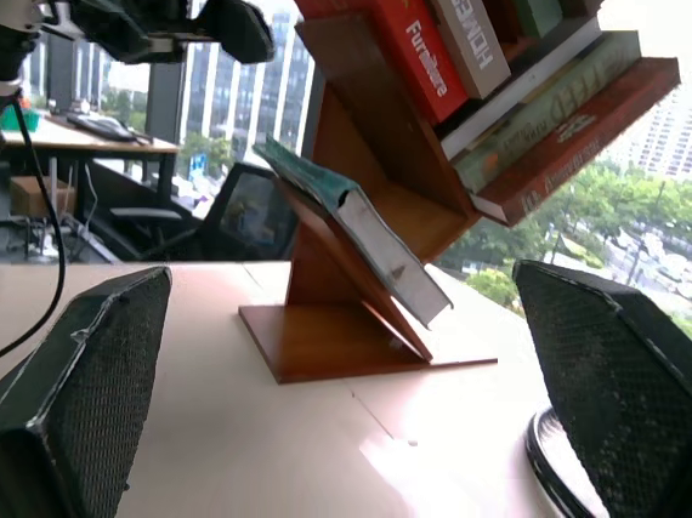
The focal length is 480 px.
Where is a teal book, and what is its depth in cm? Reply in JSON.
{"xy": [340, 195], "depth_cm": 32.0}
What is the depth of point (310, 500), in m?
0.337
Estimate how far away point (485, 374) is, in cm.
52.4
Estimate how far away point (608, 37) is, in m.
0.371
